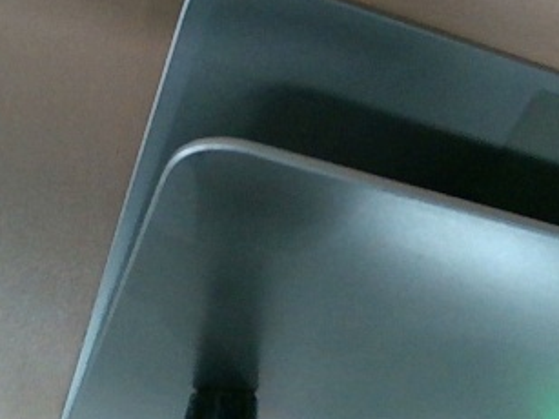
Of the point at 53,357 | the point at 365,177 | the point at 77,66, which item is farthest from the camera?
the point at 53,357

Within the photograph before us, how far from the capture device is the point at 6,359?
208 millimetres

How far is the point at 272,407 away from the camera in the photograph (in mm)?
173

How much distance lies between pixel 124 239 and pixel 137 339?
33 millimetres

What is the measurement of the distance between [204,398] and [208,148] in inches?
2.41

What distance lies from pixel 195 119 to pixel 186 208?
0.034 meters

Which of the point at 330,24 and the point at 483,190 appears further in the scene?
the point at 483,190

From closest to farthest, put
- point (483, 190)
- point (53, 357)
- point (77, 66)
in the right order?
point (77, 66), point (483, 190), point (53, 357)

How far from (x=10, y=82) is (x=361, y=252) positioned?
0.287 feet

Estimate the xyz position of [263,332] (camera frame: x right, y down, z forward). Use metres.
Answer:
(-0.004, 0.027, 0.156)

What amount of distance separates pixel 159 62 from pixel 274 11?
0.097 ft

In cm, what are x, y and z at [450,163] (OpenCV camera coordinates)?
(4.3, -1.2, 17.7)

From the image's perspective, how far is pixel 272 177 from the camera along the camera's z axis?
5.14 inches

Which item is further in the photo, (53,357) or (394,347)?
(53,357)

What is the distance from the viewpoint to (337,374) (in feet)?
0.544

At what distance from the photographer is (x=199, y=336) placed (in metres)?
0.157

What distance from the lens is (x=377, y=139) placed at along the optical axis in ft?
0.560

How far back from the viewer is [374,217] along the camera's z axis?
137 millimetres

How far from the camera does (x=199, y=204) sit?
0.134 m

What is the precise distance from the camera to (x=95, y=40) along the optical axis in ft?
0.506

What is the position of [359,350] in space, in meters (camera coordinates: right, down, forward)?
(0.018, 0.031, 0.161)

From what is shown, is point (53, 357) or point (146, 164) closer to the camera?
point (146, 164)

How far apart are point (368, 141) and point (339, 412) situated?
0.066 m
